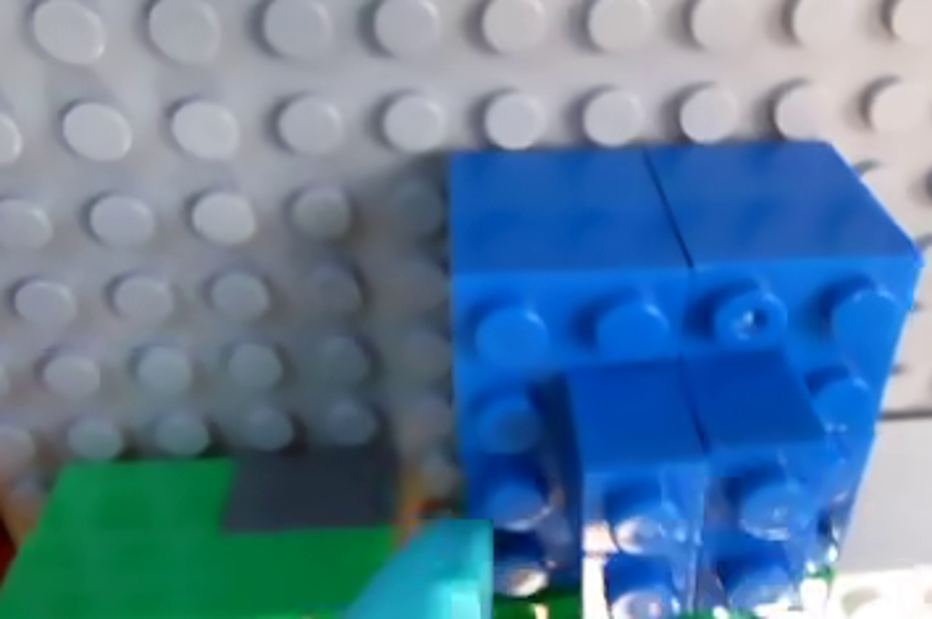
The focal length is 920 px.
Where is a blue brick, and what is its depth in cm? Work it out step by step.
Position in the image: (807, 268)
Endpoints: (692, 289), (917, 278)
Size in the image = √((917 - 692)² + (289 - 278)²) = 225 px
Actual size ≈ 1.5 cm
Depth = focal length · actual size / size in the image = 920 · 1.5 / 225 = 6.1 cm
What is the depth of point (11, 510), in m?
0.087
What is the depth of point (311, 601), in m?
0.073
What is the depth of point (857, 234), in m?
0.061
